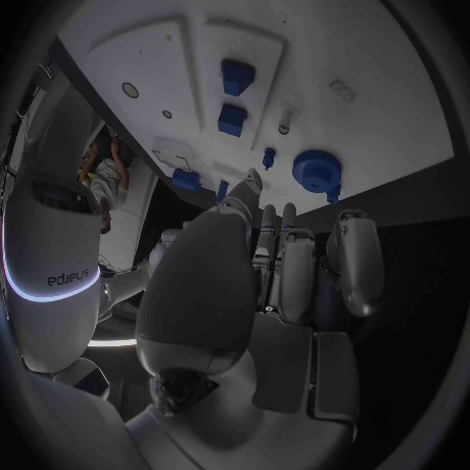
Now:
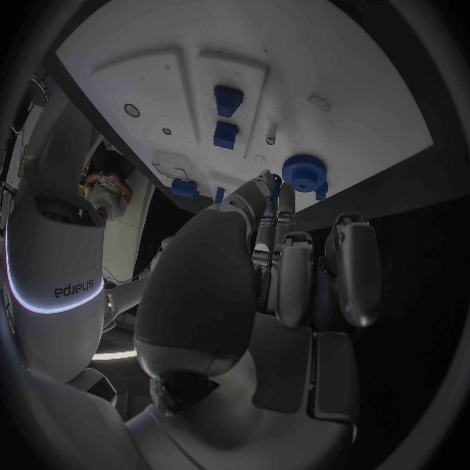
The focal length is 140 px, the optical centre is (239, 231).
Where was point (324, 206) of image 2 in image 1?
[334, 210]
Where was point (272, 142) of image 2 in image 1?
[285, 131]
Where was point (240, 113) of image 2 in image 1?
[250, 95]
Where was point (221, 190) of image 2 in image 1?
[224, 184]
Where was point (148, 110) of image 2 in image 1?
[147, 90]
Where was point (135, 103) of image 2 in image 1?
[133, 82]
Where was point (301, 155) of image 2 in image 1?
[316, 151]
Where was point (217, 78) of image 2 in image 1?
[225, 50]
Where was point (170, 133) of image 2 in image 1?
[170, 116]
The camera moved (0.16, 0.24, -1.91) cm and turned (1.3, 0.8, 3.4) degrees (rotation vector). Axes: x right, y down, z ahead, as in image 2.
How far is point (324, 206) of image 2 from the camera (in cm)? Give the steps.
In image 1: (334, 210)
Lens distortion: too large to triangulate
Depth ≈ 26.1 cm
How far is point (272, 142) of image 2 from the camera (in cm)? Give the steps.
In image 1: (285, 131)
Lens distortion: too large to triangulate
Depth ≈ 12.8 cm
